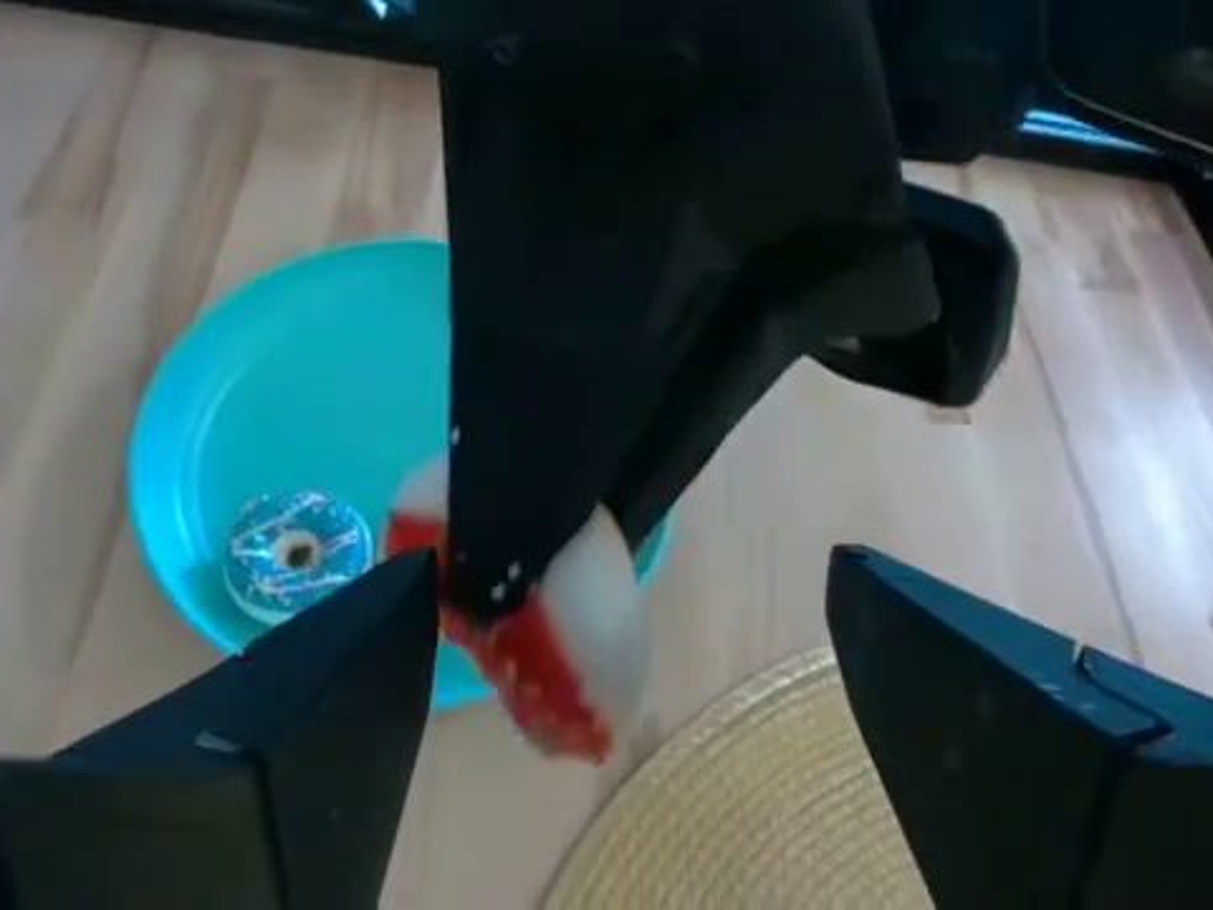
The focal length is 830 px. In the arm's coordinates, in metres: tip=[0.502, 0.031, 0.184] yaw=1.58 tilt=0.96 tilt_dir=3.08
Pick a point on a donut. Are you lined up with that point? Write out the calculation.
Donut: pixel (529, 663)
Going straight down, the gripper lands at: (548, 837)
Error right in the picture ≈ -0.016 m
Error up in the picture ≈ -0.010 m (measured parallel to the ground, though from here the point appears above the landing spot)
Picture right, in the arm's axes = (cos(yaw), sin(yaw)) = (cos(1.58), sin(1.58)) = (-0.009, 1.000)
Picture up, in the arm's axes = (-sin(yaw), cos(yaw)) = (-1.000, -0.009)
Move = error right · picture right + error up · picture up = -0.016 · (-0.009, 1.000) + (-0.010) · (-1.000, -0.009) = (0.010, -0.016) m
Goal = tip + move = (0.502, 0.031) + (0.010, -0.016) = (0.512, 0.015) m
Distance to move = √(0.010² + (-0.016)²) = 0.019 m
Lined up (within 0.02 m)? 0.019 < 0.02, so yes
